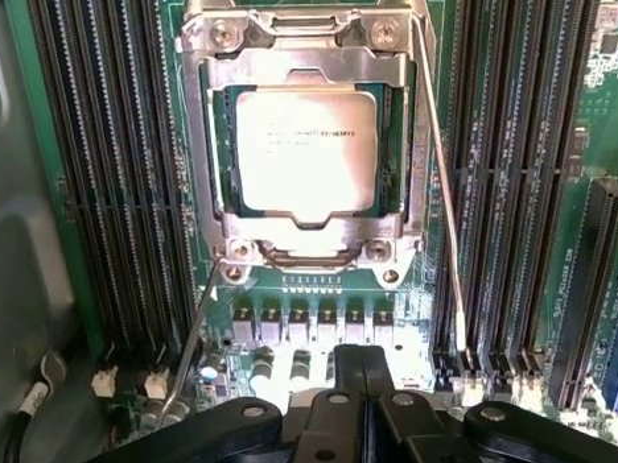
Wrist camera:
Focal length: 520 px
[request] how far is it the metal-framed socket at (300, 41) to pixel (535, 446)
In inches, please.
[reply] roughly 4.6 inches
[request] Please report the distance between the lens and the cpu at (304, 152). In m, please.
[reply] roughly 0.161 metres
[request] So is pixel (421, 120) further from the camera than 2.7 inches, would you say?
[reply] yes
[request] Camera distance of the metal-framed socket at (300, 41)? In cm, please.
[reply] roughly 14.8 centimetres
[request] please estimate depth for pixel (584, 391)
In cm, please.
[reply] roughly 20.2 centimetres
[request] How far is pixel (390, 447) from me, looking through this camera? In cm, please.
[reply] roughly 9.7 centimetres
